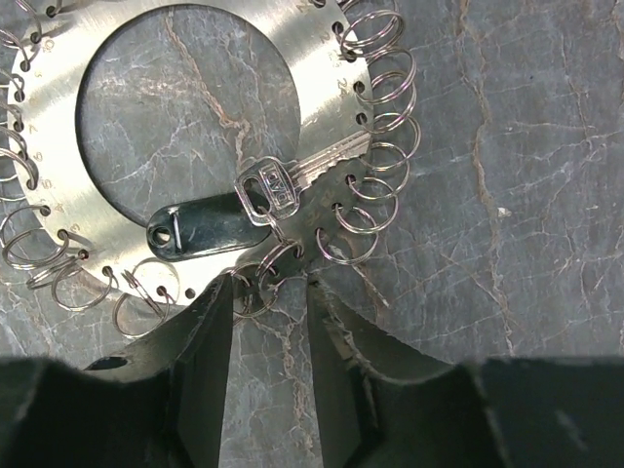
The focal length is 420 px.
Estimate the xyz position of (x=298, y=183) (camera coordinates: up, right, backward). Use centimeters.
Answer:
(1.9, -0.5, -16.2)

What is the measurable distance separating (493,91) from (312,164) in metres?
0.07

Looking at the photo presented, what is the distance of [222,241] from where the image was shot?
0.16m

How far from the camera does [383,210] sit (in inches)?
6.47

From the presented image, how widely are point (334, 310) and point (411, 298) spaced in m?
0.07

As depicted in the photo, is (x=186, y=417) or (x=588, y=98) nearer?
(x=186, y=417)

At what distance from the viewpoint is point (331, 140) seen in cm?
16.1

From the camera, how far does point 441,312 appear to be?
17.0 centimetres

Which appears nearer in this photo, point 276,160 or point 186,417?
point 186,417

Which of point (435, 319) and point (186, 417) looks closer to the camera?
point (186, 417)

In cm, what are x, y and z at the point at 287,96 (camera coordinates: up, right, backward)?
(5.2, -1.0, -15.8)

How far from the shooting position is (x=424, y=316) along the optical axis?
0.556ft

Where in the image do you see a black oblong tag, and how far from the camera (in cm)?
[199, 227], 15.9 cm

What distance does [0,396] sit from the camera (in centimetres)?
3.0

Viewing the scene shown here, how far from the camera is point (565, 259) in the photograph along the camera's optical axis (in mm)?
170

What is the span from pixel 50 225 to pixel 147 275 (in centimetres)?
4.4

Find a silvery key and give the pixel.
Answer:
[282,181]

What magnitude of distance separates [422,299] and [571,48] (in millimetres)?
107

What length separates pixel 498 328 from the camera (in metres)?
0.17
